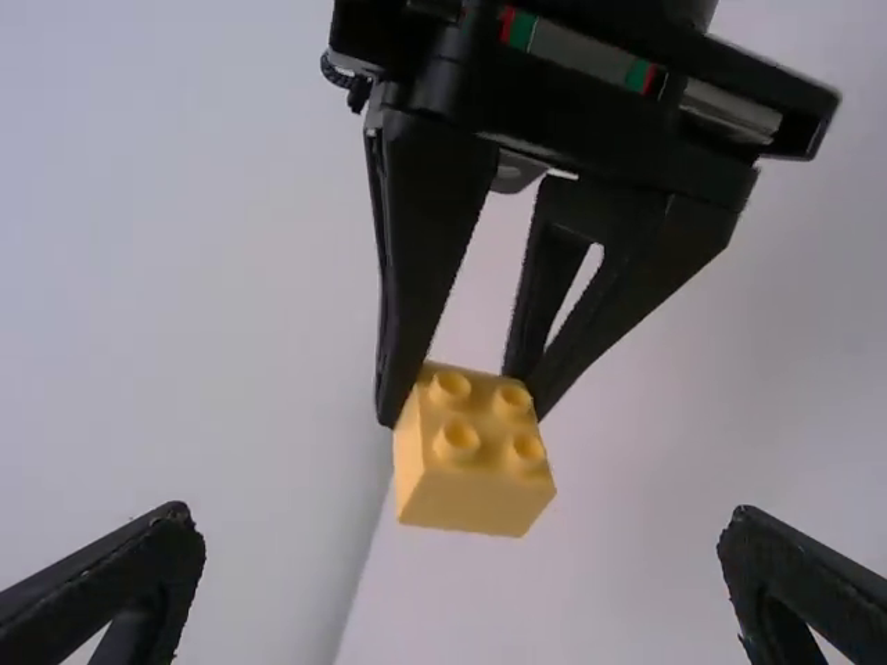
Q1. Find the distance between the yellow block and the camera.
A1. 0.11 m.

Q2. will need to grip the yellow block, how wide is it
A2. 0.04 m.

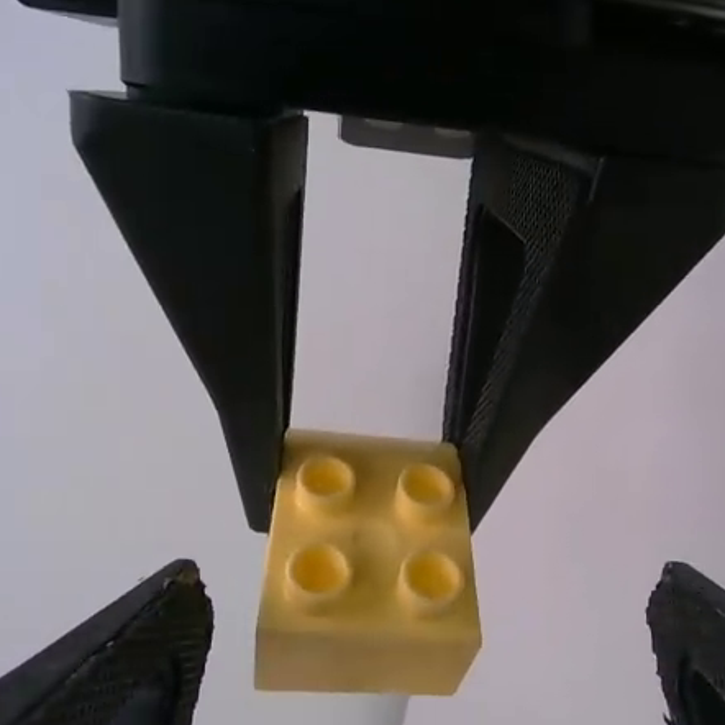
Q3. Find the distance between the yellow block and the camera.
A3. 0.09 m.

